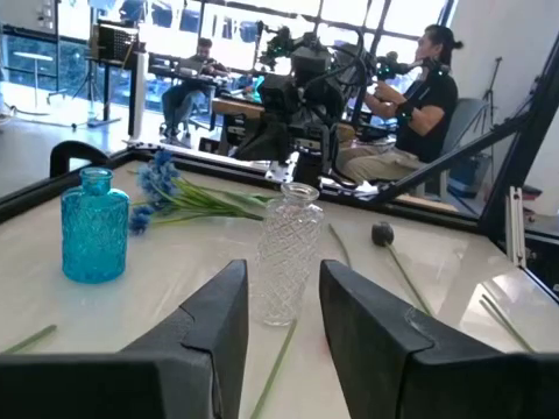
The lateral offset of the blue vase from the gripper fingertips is 16 centimeters to the left.
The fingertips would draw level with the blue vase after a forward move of 24 centimeters.
